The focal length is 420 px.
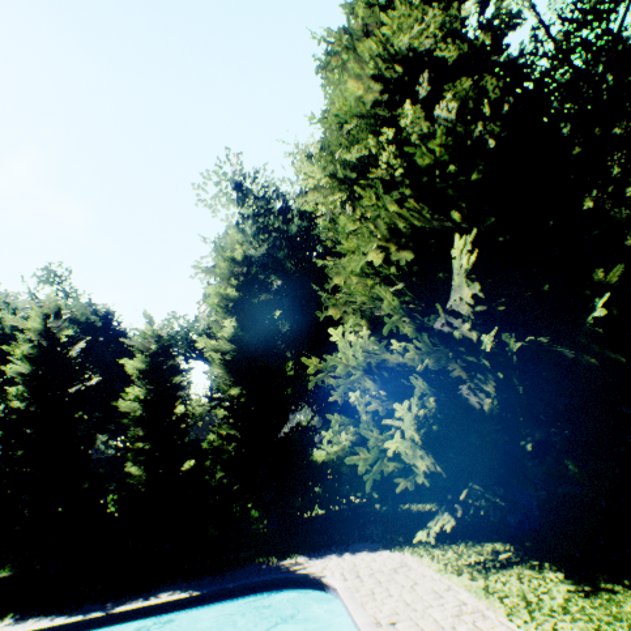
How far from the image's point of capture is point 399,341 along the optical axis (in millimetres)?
17698

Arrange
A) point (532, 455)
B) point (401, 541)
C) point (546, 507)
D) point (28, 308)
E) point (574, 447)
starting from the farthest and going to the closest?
1. point (28, 308)
2. point (546, 507)
3. point (401, 541)
4. point (532, 455)
5. point (574, 447)

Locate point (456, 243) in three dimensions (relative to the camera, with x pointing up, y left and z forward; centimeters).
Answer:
(176, -357, 1079)

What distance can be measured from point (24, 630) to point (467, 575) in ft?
41.5

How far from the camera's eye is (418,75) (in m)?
15.2

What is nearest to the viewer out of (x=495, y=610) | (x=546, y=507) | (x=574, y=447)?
(x=495, y=610)

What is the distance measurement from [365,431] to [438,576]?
4387 millimetres

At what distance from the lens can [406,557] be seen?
490 inches

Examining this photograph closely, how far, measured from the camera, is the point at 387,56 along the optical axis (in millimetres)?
15095

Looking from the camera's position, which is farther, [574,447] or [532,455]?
[532,455]

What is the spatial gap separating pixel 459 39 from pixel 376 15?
433 cm

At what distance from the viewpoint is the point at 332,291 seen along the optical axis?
36.4m

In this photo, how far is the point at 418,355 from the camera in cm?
1212

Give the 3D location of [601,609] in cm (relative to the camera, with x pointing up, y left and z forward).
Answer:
(-542, -526, 727)

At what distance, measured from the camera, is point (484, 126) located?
14.1 meters

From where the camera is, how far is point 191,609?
12054mm

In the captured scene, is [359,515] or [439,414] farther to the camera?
[359,515]

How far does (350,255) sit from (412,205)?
5.03 m

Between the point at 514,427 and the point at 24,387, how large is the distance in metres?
22.2

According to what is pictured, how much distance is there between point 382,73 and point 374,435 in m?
12.7

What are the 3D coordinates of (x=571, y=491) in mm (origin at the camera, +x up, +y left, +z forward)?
(-7877, -11358, 17962)

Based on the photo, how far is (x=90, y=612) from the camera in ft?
39.9

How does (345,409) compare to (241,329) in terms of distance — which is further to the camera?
(241,329)
